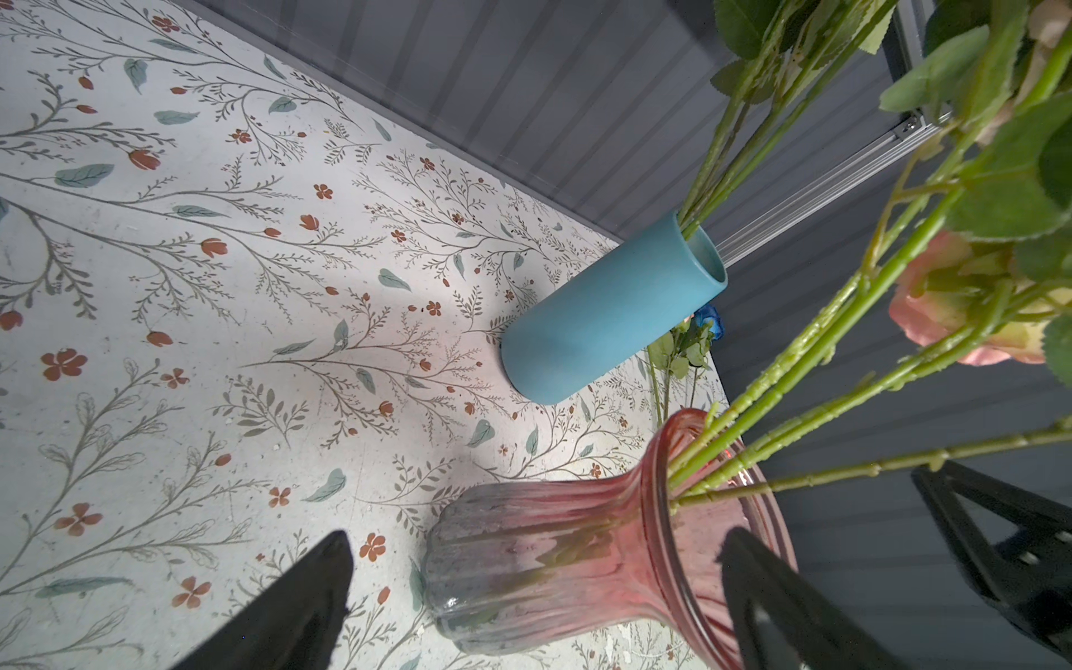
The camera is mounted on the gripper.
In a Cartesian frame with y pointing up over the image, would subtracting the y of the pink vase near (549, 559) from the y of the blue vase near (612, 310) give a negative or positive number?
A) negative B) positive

B)

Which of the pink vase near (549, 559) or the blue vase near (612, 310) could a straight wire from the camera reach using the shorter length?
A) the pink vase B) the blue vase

A)

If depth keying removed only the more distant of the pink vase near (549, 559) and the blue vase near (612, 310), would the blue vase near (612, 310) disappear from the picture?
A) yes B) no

A)

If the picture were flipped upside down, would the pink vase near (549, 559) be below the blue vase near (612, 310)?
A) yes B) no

B)

